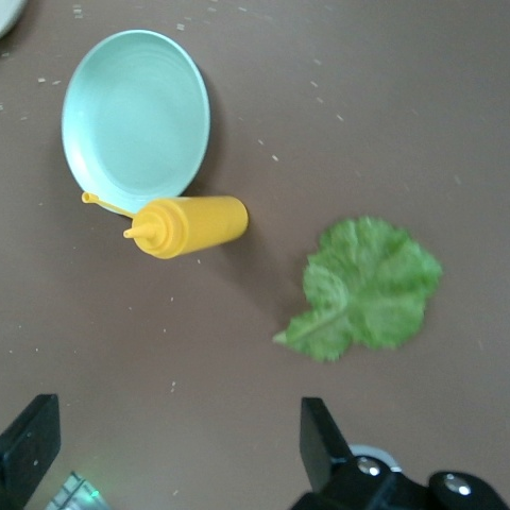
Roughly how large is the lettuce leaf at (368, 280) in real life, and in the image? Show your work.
True size ≈ 14.1 cm
Edge pixels: (335, 359), (392, 227)
Size in pixels = √((392 − 335)² + (359 − 227)²) = 144 px
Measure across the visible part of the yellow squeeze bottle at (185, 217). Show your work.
True size ≈ 4.4 cm
Edge pixels: (185, 197), (186, 252)
Size in pixels = √((186 − 185)² + (252 − 197)²) = 55 px
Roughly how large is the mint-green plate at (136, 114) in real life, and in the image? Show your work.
True size ≈ 19.3 cm
Edge pixels: (104, 200), (169, 38)
Size in pixels = √((169 − 104)² + (200 − 38)²) = 175 px
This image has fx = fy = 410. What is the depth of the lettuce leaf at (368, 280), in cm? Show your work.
Distance from the camera = focal length × true size / size in pixels = 410 × 14.1 / 144 = 40.1 cm
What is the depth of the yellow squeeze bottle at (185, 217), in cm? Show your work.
Distance from the camera = focal length × true size / size in pixels = 410 × 4.4 / 55 = 32.8 cm
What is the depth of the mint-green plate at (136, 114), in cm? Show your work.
Distance from the camera = focal length × true size / size in pixels = 410 × 19.3 / 175 = 45.2 cm
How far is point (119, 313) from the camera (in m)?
0.534
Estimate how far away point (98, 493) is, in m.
0.596
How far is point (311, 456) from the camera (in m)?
0.130
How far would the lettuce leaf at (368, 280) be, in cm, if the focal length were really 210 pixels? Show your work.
Distance from the camera = focal length × true size / size in pixels = 210 × 14.1 / 144 = 20.6 cm
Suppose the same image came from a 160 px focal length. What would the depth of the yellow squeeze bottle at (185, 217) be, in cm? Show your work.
Distance from the camera = focal length × true size / size in pixels = 160 × 4.4 / 55 = 12.8 cm
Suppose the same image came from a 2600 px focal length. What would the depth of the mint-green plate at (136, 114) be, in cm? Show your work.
Distance from the camera = focal length × true size / size in pixels = 2600 × 19.3 / 175 = 286.7 cm
